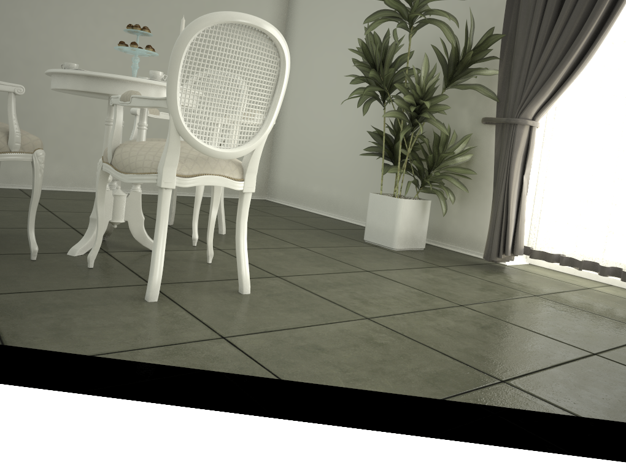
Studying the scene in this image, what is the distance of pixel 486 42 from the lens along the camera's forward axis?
3346mm

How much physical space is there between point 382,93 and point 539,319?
6.87 feet

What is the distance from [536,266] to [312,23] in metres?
3.22

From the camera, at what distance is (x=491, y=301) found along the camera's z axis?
2.61 meters

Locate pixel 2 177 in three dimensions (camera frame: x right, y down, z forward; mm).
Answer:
(-2534, -471, 4399)

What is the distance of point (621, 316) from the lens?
2622 millimetres

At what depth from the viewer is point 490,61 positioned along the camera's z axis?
3.74 m

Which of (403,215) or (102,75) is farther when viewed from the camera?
(403,215)

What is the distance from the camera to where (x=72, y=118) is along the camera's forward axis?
15.1ft

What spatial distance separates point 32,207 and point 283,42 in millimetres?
1274

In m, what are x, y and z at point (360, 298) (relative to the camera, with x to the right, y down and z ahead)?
(0.21, 0.27, 2.38)

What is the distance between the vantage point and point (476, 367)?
174 centimetres

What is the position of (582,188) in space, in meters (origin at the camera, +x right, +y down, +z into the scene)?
(1.61, -0.28, 3.22)

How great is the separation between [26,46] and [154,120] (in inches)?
47.8

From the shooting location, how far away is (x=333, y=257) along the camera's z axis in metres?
3.19

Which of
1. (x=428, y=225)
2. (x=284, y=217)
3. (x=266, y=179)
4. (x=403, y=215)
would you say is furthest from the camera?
(x=266, y=179)

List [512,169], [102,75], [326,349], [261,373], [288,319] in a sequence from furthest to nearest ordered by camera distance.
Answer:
[512,169] > [102,75] > [288,319] > [326,349] > [261,373]

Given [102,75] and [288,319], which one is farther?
[102,75]

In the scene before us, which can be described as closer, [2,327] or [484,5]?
[2,327]

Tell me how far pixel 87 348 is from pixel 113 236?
1.63 metres

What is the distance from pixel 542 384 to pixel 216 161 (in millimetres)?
1342

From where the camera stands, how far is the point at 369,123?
185 inches

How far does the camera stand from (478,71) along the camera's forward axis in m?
3.54
